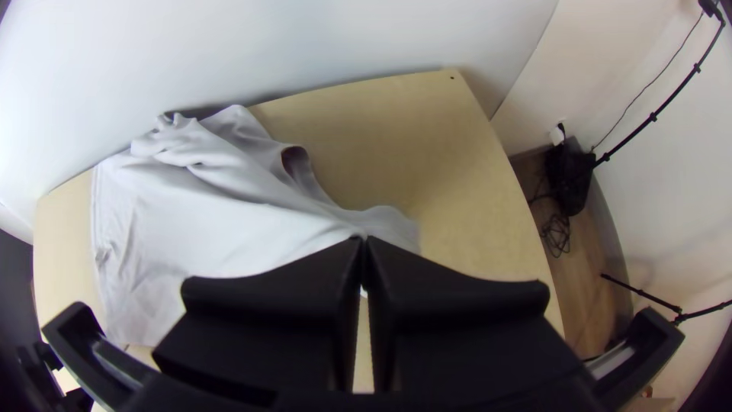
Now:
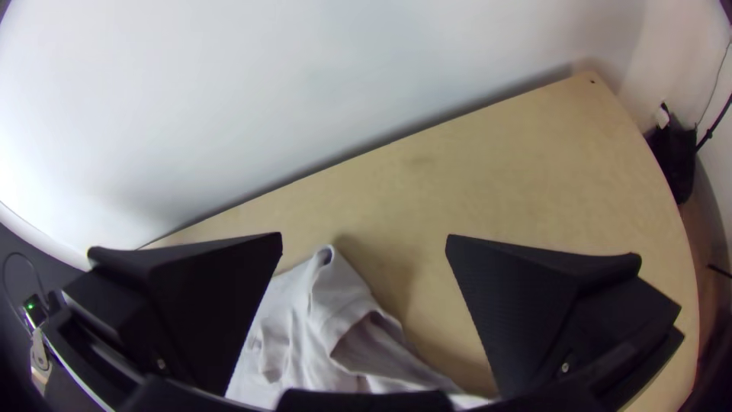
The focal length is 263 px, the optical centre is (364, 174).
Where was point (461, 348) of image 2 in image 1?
hidden
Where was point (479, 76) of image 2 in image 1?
[347, 59]
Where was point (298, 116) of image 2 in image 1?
[194, 71]
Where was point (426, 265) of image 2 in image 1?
hidden
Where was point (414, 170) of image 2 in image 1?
[272, 125]
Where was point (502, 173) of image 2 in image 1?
[342, 134]
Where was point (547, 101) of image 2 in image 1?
[401, 85]
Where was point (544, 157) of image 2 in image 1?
[382, 127]
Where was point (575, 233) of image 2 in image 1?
[399, 189]
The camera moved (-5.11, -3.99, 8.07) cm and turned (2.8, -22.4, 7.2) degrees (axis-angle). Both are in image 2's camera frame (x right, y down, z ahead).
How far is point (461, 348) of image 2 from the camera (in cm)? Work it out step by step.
Same point in image 1: hidden, so can't triangulate
Depth by eye ≈ 20.0 cm
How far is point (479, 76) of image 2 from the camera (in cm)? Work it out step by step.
Same point in image 1: (347, 59)
Lens distortion: too large to triangulate
Depth by eye ≈ 31.7 cm
